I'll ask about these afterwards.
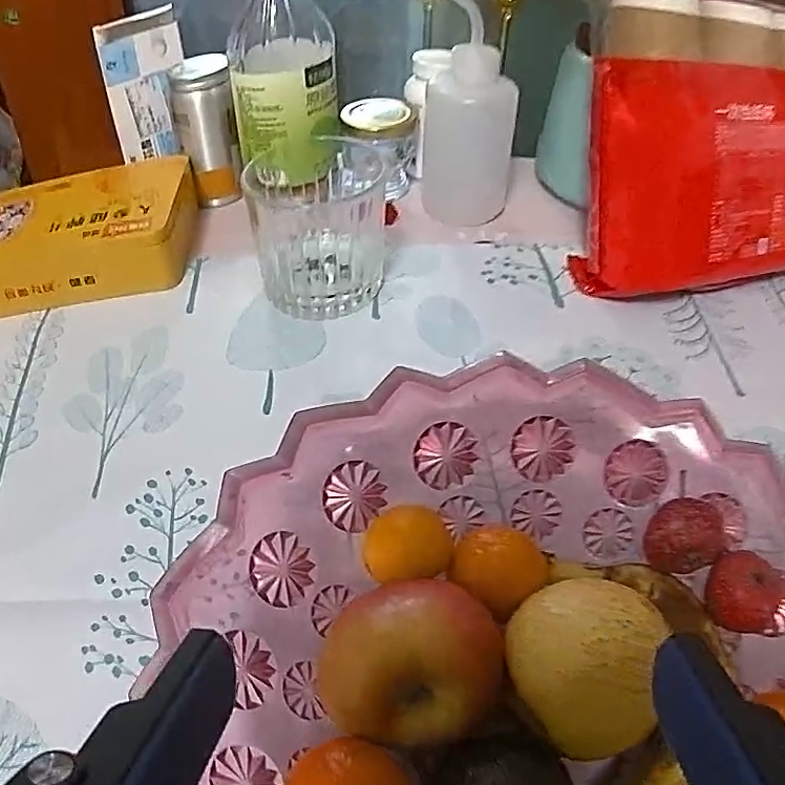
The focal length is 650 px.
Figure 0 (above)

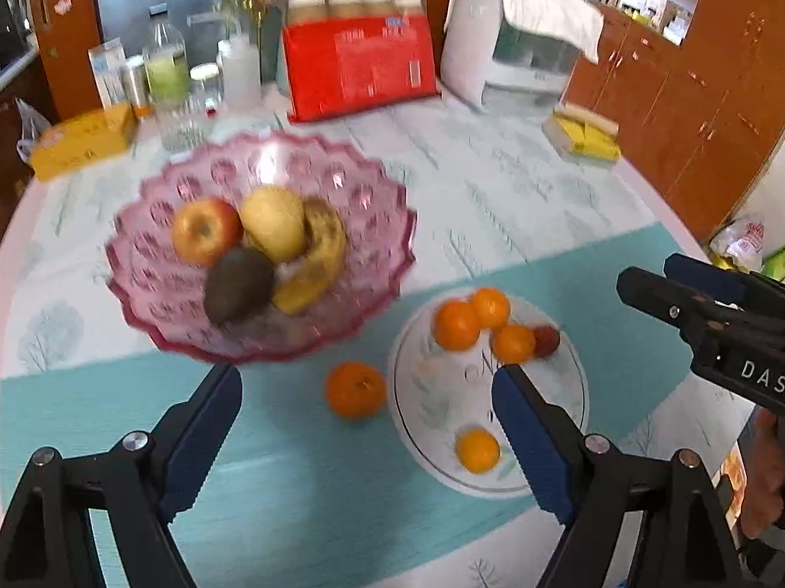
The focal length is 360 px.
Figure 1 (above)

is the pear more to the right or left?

Left.

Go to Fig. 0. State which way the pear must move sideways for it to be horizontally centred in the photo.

Left.

